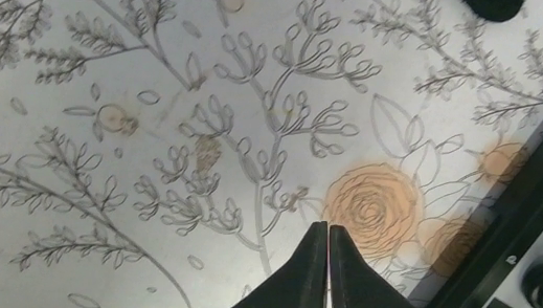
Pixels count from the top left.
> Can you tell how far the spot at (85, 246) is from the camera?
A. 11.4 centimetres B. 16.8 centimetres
B
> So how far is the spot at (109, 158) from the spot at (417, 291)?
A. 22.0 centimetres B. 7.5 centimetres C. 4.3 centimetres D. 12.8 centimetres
D
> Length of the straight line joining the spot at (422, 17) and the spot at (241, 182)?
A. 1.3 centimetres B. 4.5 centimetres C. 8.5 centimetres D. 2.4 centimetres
C
